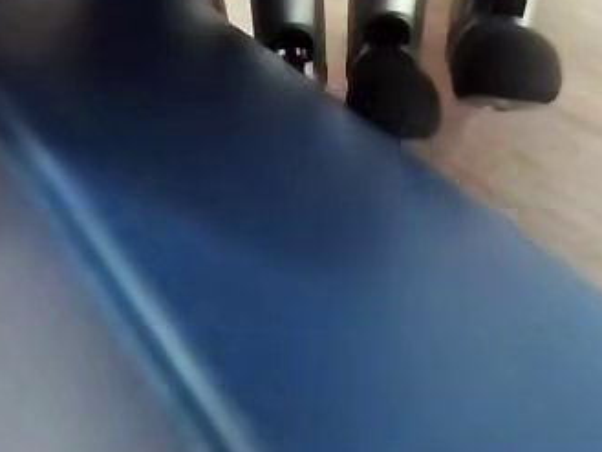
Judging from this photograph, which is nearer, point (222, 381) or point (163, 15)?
point (222, 381)

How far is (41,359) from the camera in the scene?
65 millimetres

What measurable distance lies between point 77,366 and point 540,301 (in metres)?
0.048

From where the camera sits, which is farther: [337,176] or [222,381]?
[337,176]

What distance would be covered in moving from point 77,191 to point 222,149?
0.058ft

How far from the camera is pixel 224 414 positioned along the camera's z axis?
1.84 inches

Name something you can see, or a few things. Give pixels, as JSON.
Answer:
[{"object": "long blue plastic folder", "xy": [304, 383]}]

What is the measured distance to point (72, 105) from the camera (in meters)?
0.068

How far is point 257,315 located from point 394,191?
0.025 metres

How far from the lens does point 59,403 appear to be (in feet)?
0.210

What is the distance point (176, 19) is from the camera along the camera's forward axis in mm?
87

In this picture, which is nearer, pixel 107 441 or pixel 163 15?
pixel 107 441

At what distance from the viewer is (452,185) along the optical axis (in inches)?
3.03

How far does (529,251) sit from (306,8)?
83 millimetres

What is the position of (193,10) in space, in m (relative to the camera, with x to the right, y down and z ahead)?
(-0.017, -0.034, 0.090)

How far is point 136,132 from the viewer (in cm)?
6.7

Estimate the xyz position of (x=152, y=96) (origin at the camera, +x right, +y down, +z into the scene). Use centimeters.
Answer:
(-1.9, -1.7, 7.3)

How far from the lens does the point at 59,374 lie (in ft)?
0.206
